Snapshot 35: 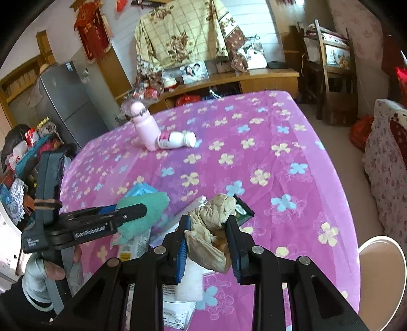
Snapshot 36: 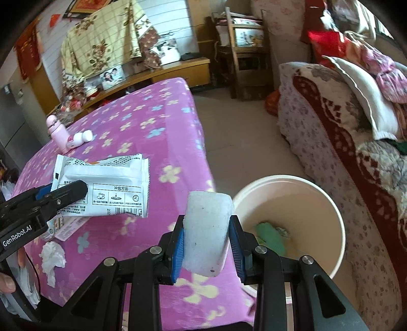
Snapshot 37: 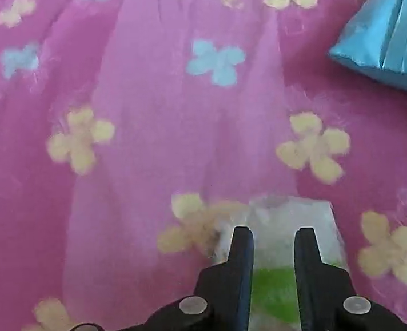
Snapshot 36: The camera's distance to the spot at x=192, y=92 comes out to 60 inches.
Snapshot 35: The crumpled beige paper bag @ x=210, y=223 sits 4 inches from the camera.
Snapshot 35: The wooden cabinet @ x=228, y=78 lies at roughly 44 inches from the camera.
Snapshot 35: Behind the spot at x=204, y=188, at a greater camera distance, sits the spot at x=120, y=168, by 7 inches.
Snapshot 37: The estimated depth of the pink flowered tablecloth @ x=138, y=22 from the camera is 9 inches.
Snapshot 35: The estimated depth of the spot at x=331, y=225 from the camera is 7 inches.
